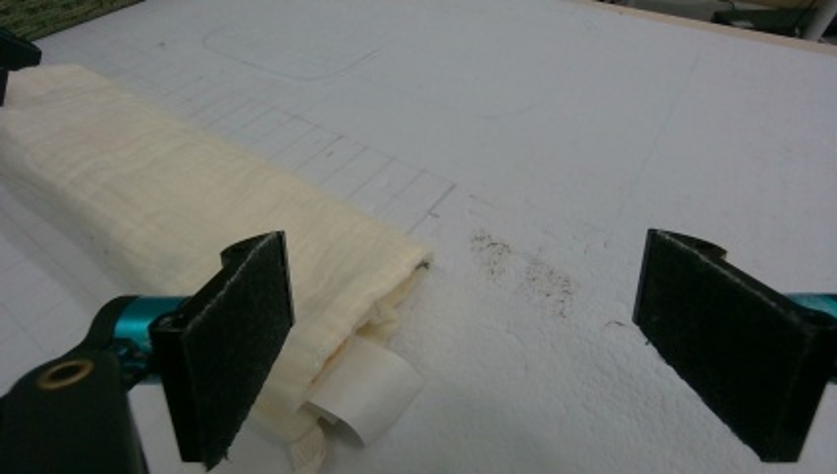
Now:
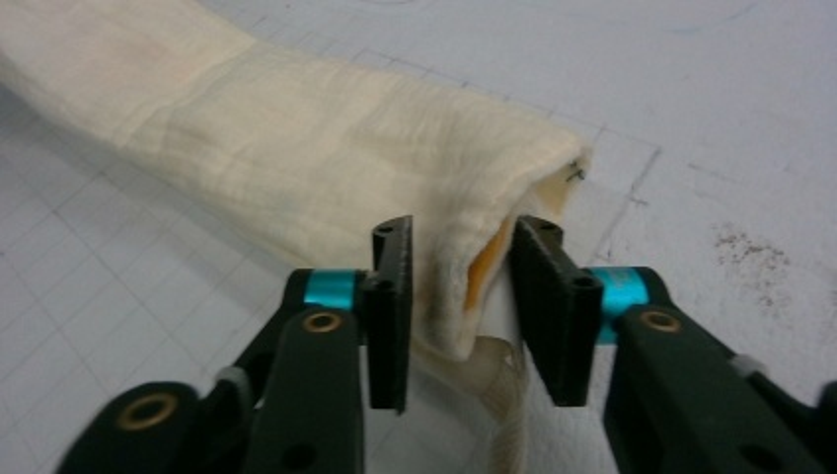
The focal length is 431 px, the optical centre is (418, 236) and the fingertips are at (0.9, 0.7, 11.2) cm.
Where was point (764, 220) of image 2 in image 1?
[503, 228]
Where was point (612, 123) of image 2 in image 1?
[430, 168]
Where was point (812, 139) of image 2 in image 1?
[542, 185]
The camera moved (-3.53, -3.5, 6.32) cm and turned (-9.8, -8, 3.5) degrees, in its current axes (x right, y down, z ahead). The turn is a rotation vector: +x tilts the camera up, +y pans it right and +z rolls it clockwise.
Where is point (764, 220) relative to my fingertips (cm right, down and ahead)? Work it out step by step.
Same point in image 1: (503, 228)
Lens distortion: small
Corrected for the turn = (503, 228) rotated by (9.8, 8, -3.5) degrees = (567, 144)
Parallax in x = 567 − 764 = -197 px
Pixels from centre = 567 − 418 = 149 px
Depth = (focal length × move right − pixels from centre × move ahead) ÷ parallax = (431 × (-3.53) − 149 × 6.32) ÷ (-197) = (-1521.43 − 941.68) ÷ (-197) = -2463.11 ÷ (-197) = 12.5 cm
Right of the camera ≈ 10.2 cm
Down from the camera ≈ -0.5 cm
Offset = (right, down, depth) − fingertips = (10.2, -0.5, 12.5) − (0.9, 0.7, 11.2) = (9.3, -1.2, 1.3) cm
Between the fingers? no
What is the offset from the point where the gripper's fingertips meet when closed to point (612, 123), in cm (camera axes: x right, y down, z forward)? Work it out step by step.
Same point in image 1: (430, 168)
Lens distortion: small
Corrected for the turn = (430, 168) rotated by (9.8, 8, -3.5) degrees = (486, 85)
Parallax in x = 486 − 612 = -126 px
Pixels from centre = 486 − 418 = 68 px
Depth = (focal length × move right − pixels from centre × move ahead) ÷ parallax = (431 × (-3.53) − 68 × 6.32) ÷ (-126) = (-1521.43 − 429.76) ÷ (-126) = -1951.19 ÷ (-126) = 15.5 cm
Right of the camera = (x − centre x) × depth ÷ focal length = (612 − 418) × 15.5 ÷ 431 = 7.0 cm
Down from the camera = (y − centre y) × depth ÷ focal length = (123 − 236) × 15.5 ÷ 431 = -4.1 cm
Offset = (right, down, depth) − fingertips = (7.0, -4.1, 15.5) − (0.9, 0.7, 11.2) = (6.1, -4.8, 4.3) cm
Between the fingers? no
